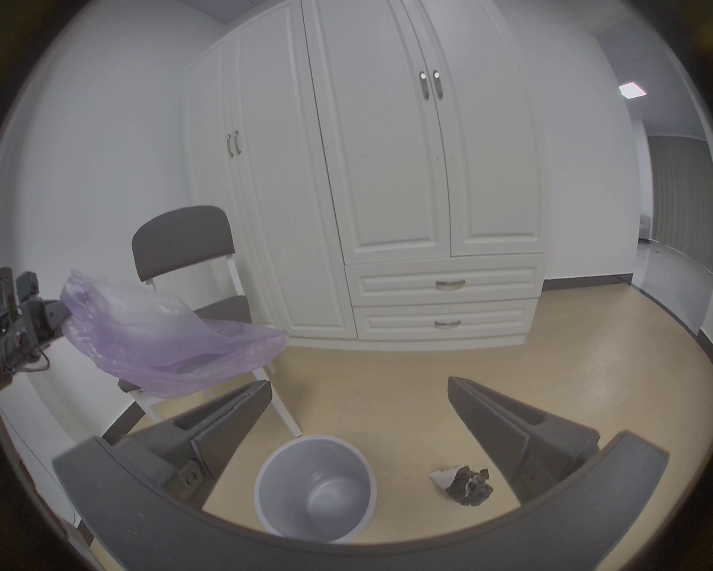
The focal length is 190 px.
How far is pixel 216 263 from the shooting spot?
905 millimetres

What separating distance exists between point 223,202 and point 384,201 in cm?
74.3

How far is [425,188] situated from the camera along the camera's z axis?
575mm

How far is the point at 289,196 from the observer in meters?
0.681

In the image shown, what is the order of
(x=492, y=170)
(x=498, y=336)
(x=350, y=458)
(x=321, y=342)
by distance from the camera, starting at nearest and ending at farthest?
(x=350, y=458) → (x=492, y=170) → (x=498, y=336) → (x=321, y=342)

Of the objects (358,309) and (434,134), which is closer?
(434,134)

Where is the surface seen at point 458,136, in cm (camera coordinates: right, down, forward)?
(32.5, -48.0, 47.7)

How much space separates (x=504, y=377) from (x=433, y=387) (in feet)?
0.965

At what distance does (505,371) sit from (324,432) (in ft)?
2.396

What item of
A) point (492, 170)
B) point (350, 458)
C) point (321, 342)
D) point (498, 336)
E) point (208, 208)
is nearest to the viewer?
point (350, 458)

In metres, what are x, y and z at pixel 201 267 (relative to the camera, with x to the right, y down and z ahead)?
(-0.998, -0.116, 1.025)

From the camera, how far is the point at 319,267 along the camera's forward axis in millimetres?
778

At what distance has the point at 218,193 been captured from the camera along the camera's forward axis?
2.419 feet

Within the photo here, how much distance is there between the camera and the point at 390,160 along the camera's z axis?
562mm

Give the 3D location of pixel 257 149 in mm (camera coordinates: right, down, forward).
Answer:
(-402, -551, 623)

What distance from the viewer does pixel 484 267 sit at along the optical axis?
622 millimetres

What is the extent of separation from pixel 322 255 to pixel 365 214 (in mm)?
232

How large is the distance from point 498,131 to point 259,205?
0.934 metres

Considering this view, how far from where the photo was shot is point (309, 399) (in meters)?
0.694

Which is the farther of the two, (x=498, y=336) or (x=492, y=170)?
(x=498, y=336)

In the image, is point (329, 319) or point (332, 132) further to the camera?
point (329, 319)

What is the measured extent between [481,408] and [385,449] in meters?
0.603

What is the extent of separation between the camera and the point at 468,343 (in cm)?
77.3
